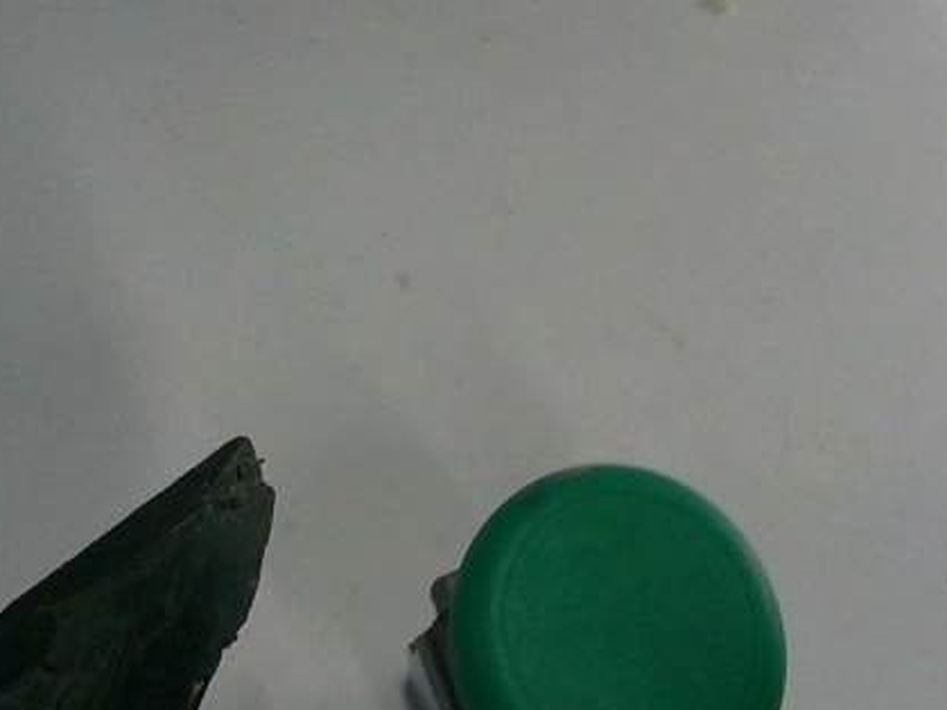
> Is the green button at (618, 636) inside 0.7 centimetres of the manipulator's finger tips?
no
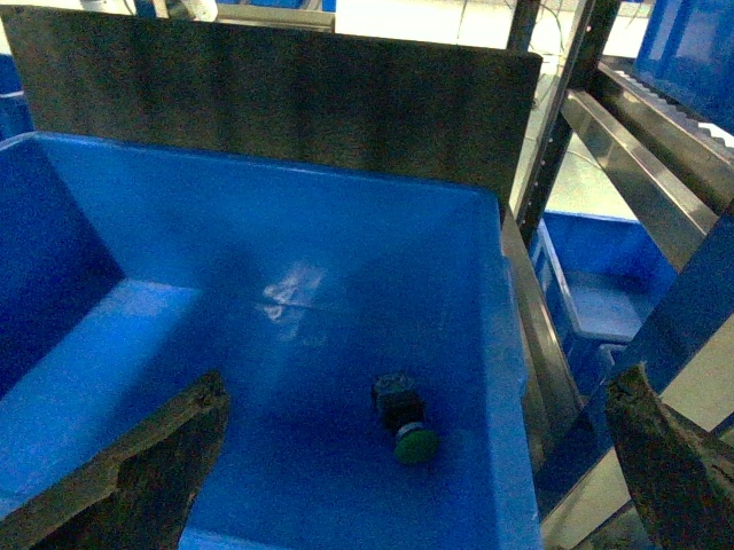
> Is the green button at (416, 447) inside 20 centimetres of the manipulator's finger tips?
no
